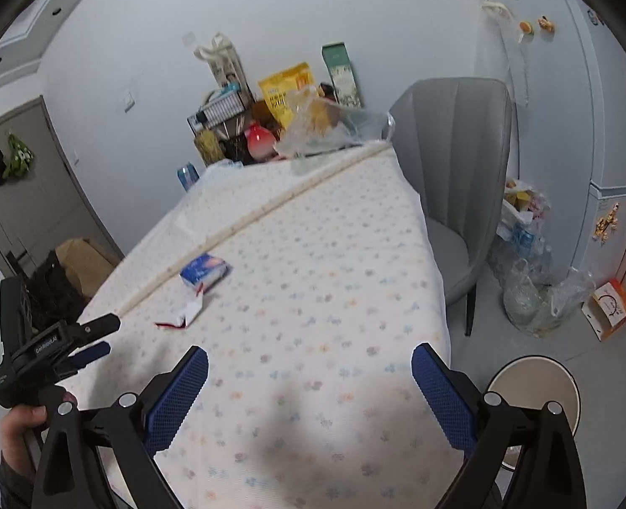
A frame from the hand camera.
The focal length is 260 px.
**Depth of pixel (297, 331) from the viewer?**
219 mm

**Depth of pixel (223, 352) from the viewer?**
224 mm

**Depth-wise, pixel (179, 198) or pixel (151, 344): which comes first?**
pixel (151, 344)

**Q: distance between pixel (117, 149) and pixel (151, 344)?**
1510 mm

